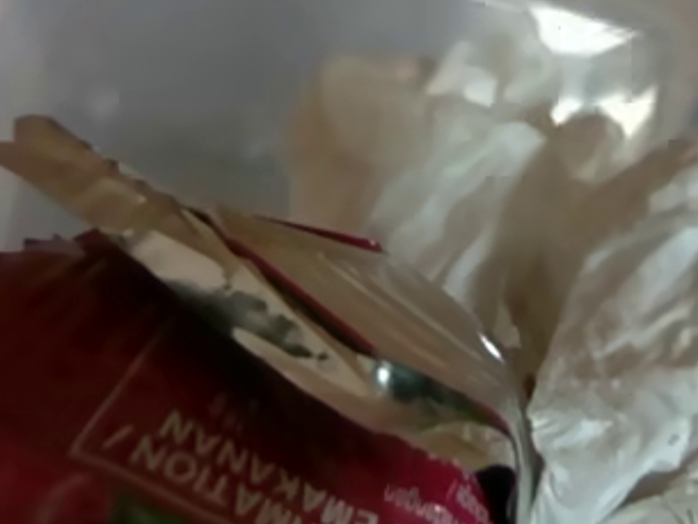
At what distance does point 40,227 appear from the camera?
316mm

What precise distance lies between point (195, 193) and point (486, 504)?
246 mm

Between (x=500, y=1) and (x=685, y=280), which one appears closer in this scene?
(x=685, y=280)

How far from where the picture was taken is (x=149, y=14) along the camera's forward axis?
0.998 feet

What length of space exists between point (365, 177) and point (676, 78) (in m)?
0.149

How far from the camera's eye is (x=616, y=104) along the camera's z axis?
0.987ft

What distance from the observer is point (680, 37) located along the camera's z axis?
29.8 centimetres

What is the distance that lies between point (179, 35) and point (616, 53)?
179mm

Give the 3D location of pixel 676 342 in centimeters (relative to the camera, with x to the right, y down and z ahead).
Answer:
(10.4, 2.6, 22.3)

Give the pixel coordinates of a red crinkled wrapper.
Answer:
(97, 463)

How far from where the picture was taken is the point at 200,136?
30.9 centimetres

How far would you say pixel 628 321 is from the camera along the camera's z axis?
0.743ft

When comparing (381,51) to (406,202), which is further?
(381,51)

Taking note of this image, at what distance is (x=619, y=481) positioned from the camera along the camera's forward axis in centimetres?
22.2

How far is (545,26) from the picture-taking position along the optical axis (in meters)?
0.297

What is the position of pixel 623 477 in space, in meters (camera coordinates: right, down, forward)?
(0.085, 0.067, 0.223)

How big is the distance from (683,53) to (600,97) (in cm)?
4.3

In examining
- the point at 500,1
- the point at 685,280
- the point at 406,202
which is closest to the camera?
the point at 685,280
